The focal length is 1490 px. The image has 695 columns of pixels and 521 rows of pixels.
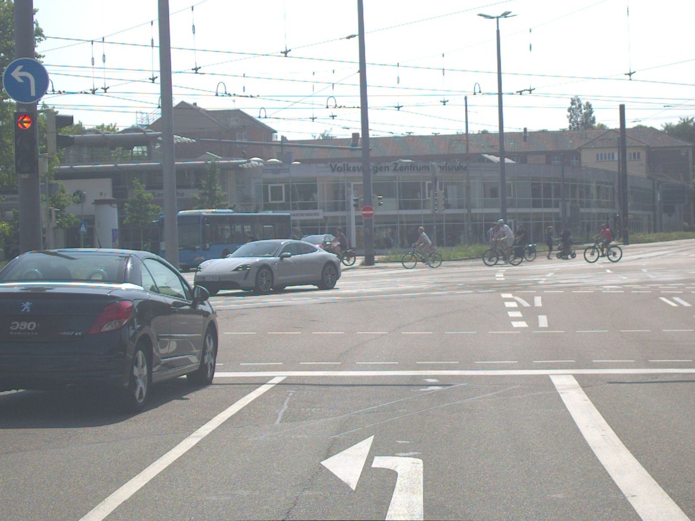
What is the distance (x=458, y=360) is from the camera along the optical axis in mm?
18244

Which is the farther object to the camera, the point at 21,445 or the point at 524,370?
the point at 524,370

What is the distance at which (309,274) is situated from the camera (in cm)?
3954

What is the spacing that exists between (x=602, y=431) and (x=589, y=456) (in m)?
1.21

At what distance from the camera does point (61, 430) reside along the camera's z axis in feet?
38.3

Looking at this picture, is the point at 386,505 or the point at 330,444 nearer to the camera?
the point at 386,505

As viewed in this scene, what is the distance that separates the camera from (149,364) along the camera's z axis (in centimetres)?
1254

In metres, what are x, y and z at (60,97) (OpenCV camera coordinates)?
(-3.79, -2.14, 19.61)

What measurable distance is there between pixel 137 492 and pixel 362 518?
153cm

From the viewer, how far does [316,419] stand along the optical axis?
12418mm

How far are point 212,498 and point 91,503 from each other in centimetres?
71

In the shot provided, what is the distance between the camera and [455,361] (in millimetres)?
17995

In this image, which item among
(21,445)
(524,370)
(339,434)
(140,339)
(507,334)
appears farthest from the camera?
(507,334)

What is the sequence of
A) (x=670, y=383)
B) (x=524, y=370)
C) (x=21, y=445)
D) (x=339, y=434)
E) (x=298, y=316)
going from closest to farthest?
(x=21, y=445) → (x=339, y=434) → (x=670, y=383) → (x=524, y=370) → (x=298, y=316)

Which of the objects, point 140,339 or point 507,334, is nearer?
point 140,339

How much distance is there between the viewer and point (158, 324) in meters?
12.4

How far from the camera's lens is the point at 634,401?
45.1 feet

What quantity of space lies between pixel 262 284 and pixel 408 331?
1465cm

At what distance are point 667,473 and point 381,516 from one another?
2368 mm

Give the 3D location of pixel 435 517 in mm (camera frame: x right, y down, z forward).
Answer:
(483, 1393, 8130)

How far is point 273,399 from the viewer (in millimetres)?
13871

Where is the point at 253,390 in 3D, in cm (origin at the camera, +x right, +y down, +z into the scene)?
(-92, 127, 1462)

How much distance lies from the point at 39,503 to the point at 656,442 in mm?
4813
